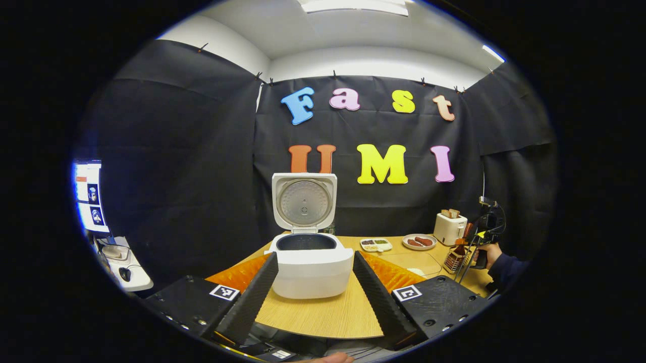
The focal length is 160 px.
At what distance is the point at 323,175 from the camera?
560mm

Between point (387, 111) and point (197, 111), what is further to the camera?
point (387, 111)

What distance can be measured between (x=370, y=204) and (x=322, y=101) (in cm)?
91.1

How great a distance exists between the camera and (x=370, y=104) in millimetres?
1026

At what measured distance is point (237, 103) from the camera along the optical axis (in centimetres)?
85.1

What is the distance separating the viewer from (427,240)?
0.707 meters

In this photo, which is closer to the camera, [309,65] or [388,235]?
[388,235]

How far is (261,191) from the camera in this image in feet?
3.520

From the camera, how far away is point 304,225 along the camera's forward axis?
584 mm

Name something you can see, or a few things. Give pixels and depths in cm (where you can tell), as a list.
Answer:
- holder (456,258)
- monitor (88,201)
- white rice cooker (311,267): 31.8 cm

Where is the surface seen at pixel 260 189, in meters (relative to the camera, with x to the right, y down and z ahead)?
(-0.441, 0.047, 1.071)

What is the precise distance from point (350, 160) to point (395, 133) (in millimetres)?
406

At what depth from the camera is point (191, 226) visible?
61.2cm

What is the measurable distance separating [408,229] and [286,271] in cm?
93.6

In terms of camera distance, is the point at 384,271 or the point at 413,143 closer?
the point at 384,271

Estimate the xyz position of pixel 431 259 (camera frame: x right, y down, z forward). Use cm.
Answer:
(48.5, 38.5, 52.0)

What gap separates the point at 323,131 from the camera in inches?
41.98

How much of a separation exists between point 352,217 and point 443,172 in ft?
2.454
